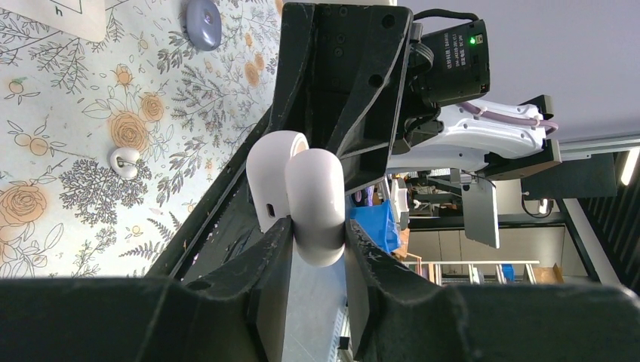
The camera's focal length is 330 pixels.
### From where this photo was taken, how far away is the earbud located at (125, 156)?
292 mm

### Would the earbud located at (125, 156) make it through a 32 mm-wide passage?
yes

